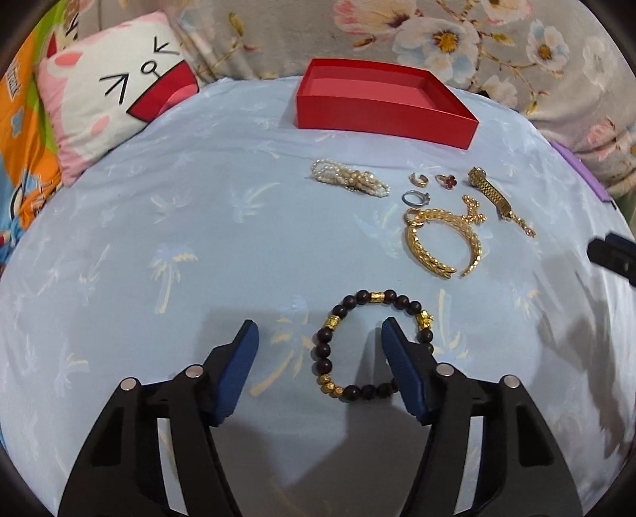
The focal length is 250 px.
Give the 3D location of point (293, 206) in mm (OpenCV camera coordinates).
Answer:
(-18, -40, 184)

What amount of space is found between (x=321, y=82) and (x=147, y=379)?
0.514 meters

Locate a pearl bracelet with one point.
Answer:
(350,179)

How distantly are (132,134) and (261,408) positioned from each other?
0.492 metres

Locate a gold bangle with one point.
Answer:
(443,243)

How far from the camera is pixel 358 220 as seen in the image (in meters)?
0.176

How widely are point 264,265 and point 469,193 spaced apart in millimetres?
208

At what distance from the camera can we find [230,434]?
0.295ft

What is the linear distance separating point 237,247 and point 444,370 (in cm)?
14.0

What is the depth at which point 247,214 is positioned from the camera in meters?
0.179

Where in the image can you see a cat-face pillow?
[115,92]

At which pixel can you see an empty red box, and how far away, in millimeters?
[382,102], 240 millimeters

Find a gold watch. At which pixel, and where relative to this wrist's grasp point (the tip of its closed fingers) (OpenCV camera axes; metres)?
[491, 193], offset (0.182, -0.102, 0.072)

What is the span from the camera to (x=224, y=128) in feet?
0.960

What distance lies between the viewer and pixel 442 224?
0.581ft

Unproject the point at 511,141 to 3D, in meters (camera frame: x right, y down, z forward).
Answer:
(0.374, -0.225, 0.320)

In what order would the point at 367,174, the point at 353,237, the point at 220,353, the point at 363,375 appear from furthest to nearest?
the point at 367,174 → the point at 353,237 → the point at 363,375 → the point at 220,353

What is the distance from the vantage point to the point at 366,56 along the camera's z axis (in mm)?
422

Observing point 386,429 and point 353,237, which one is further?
point 353,237

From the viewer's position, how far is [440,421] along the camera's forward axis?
0.164 ft

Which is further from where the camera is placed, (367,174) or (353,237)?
(367,174)

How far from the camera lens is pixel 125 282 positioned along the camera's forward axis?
0.138 m
